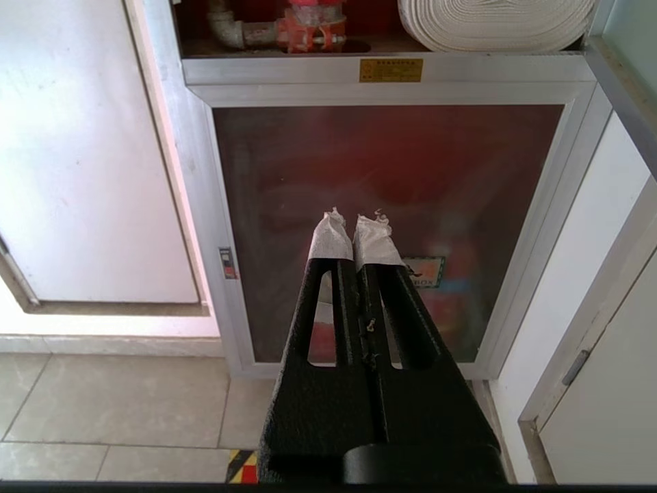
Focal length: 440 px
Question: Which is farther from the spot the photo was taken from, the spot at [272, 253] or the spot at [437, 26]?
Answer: the spot at [272, 253]

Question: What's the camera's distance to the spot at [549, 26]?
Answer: roughly 62.7 centimetres

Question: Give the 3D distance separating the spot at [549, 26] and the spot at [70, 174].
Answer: roughly 100.5 centimetres

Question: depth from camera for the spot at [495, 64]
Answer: roughly 63.3 centimetres

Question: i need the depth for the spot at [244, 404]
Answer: roughly 126.5 centimetres

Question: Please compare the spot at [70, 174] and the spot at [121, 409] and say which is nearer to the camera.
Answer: the spot at [70, 174]

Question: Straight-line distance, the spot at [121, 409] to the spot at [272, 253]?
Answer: roughly 76.6 centimetres

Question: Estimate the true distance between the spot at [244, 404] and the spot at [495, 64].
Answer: roughly 106.7 centimetres

